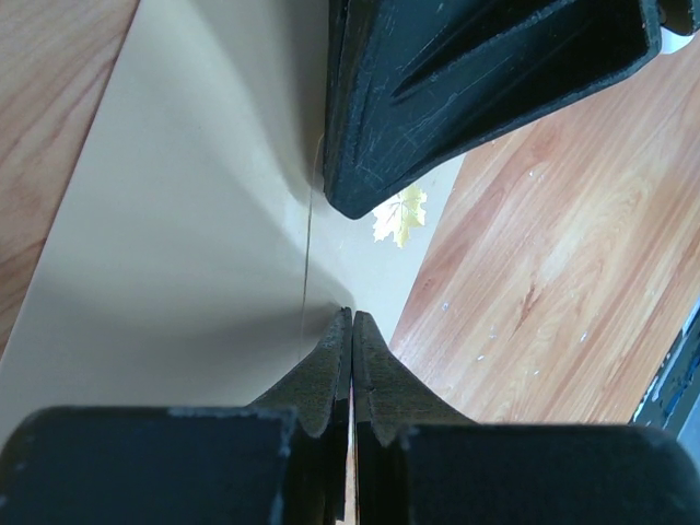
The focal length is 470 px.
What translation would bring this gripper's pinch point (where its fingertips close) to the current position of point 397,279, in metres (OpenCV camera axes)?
(0.016, -0.013, 0.016)

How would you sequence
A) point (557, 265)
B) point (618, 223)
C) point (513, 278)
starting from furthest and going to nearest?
point (618, 223)
point (557, 265)
point (513, 278)

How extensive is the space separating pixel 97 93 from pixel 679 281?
0.391m

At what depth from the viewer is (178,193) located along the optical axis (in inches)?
4.47

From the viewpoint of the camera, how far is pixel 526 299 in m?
0.221

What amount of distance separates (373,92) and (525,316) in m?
0.159

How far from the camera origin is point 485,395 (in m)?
0.218

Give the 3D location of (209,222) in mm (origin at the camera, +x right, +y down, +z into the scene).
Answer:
(-35, -10, 119)

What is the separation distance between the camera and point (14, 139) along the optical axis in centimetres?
9.3

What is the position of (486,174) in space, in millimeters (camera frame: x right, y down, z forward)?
(53, -34, 182)

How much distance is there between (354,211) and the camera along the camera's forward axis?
129mm

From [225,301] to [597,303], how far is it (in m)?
0.227

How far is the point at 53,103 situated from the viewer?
3.74 inches

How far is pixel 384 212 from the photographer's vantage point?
154mm

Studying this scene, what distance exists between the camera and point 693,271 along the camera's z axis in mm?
362

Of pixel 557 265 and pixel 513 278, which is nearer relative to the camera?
pixel 513 278

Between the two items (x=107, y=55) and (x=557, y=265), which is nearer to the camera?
(x=107, y=55)

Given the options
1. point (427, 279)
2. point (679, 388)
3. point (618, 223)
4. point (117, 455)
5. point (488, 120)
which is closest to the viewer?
point (117, 455)

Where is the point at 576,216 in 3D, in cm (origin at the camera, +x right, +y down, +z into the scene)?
(11.2, -2.3, 23.0)

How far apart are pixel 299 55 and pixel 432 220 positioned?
0.073m

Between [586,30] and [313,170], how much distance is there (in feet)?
0.242

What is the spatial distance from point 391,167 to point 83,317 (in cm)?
8.0

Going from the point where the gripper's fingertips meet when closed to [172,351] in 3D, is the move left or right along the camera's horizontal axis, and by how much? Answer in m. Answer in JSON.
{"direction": "left", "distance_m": 0.046}

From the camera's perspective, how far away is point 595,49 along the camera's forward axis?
10.0 cm

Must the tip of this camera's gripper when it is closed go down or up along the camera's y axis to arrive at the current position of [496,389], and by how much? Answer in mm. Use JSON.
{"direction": "down", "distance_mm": 42}

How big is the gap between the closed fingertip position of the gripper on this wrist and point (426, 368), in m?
0.053

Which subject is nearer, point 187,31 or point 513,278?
point 187,31
